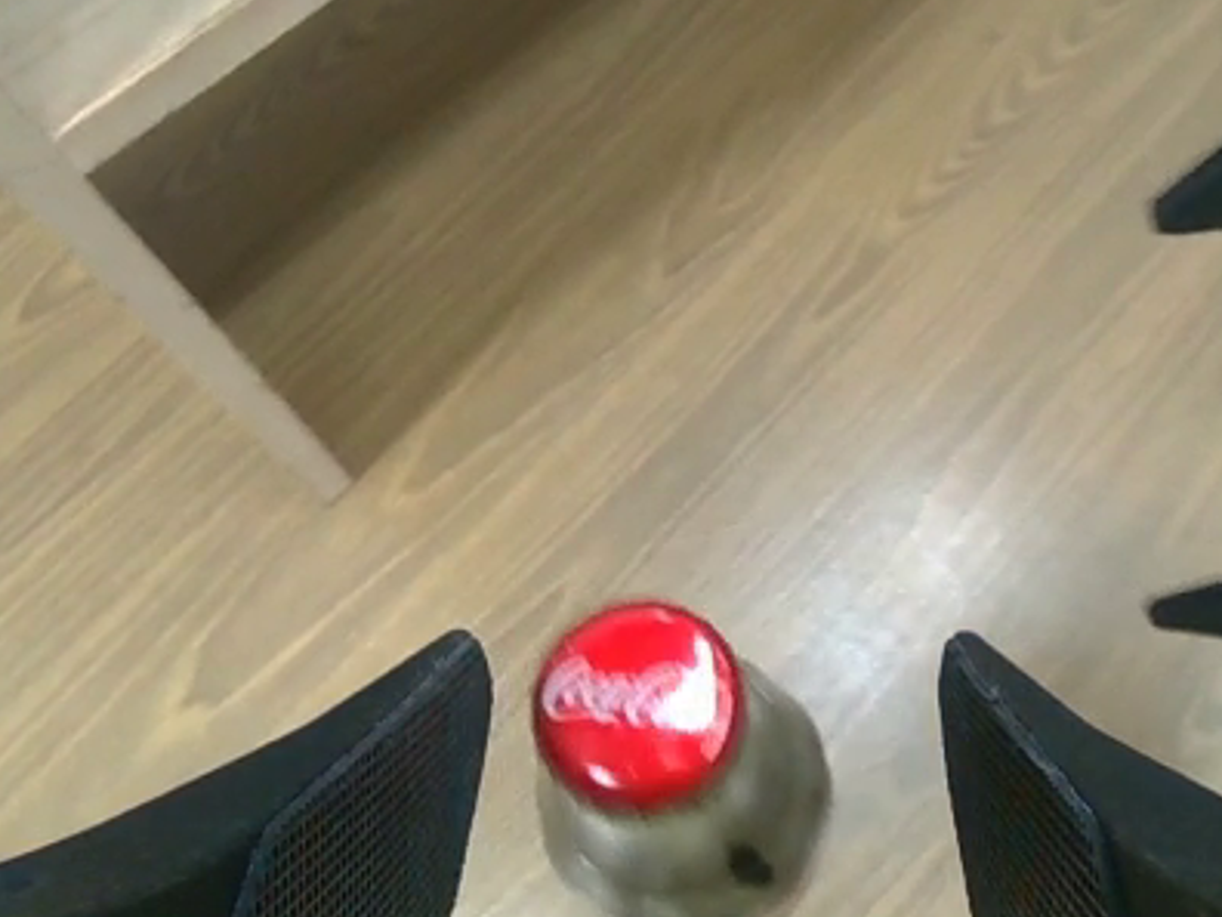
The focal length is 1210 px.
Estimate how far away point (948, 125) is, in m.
0.51
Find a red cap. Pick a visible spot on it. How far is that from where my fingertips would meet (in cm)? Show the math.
Where the fingertips would meet: at (706, 662), depth ≈ 14.9 cm
Red cap: at (637, 702), depth ≈ 15.0 cm
Forward = object depth − fingertip depth = 15.0 − 14.9 = 0.1 cm
Right of the fingertips ≈ -0.9 cm
Down from the fingertips ≈ 0.5 cm
Straight-line distance = √(forward² + right² + down²) = √(0.1² + (-0.9)² + 0.5²) = 1.0 cm
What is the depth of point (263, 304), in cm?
48.4
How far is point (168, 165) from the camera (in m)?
0.51
